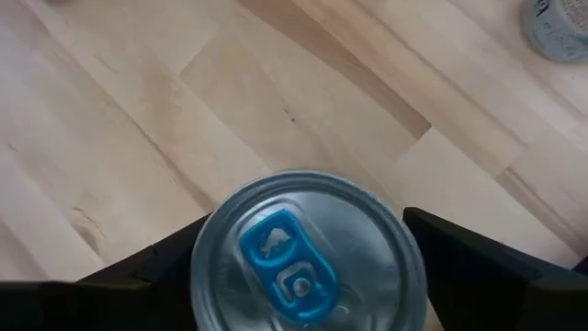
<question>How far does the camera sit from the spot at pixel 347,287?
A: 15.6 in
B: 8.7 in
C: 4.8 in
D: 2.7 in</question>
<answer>D</answer>
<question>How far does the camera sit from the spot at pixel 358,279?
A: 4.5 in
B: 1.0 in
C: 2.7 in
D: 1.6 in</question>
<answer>C</answer>
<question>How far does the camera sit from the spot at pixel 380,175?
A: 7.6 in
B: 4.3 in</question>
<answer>A</answer>
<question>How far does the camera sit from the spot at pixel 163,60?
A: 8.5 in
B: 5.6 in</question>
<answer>A</answer>
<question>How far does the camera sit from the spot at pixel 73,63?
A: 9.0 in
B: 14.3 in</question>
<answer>A</answer>
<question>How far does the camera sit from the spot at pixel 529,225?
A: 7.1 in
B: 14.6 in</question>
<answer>A</answer>
